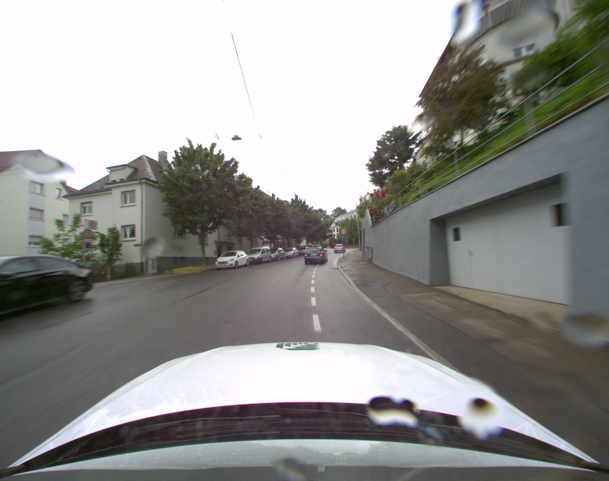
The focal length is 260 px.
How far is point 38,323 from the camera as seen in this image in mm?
4982

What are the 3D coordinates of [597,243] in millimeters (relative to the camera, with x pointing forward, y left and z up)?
(3831, -4076, -37)

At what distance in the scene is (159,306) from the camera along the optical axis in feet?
21.3

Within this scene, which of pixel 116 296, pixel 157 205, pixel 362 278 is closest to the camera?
pixel 116 296

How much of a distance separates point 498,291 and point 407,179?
1175 cm

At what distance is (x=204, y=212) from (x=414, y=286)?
817 inches

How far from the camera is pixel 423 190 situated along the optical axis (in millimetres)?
10070

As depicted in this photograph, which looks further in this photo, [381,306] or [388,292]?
[388,292]

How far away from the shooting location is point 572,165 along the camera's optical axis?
4.23m

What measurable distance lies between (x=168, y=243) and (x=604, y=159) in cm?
2482

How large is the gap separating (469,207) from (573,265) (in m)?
3.39

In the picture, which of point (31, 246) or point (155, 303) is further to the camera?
point (31, 246)

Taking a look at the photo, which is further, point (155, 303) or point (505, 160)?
point (155, 303)

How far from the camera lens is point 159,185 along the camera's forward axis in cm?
1914

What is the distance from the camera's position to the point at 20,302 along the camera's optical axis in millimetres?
5815

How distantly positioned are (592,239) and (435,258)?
5.11m

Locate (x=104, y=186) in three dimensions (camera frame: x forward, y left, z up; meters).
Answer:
(23.26, 18.40, 4.82)

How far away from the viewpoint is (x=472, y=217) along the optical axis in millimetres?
7589

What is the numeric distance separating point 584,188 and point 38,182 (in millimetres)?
39949

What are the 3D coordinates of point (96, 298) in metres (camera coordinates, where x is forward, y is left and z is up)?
(7.62, 6.30, -1.73)

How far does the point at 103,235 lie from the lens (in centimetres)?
1850

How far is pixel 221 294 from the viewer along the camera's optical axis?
8135mm

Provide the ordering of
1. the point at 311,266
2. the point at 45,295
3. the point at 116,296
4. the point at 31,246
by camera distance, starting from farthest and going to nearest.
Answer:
the point at 31,246 > the point at 311,266 > the point at 116,296 > the point at 45,295
